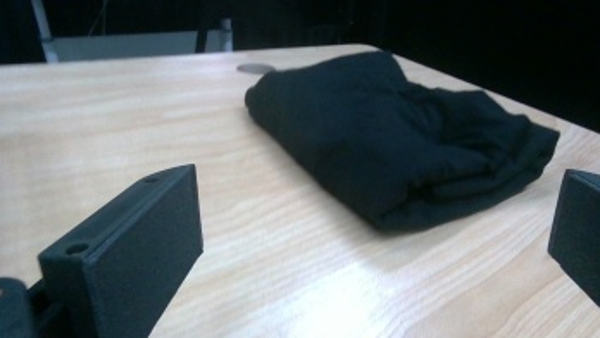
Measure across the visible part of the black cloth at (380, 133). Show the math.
Physical size ≈ 21.0 cm
Edge pixels: (269, 73), (502, 199)
Size in pixels = √((502 − 269)² + (199 − 73)²) = 265 px
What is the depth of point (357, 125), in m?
0.275
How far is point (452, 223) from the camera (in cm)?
23.7
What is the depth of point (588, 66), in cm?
87.7
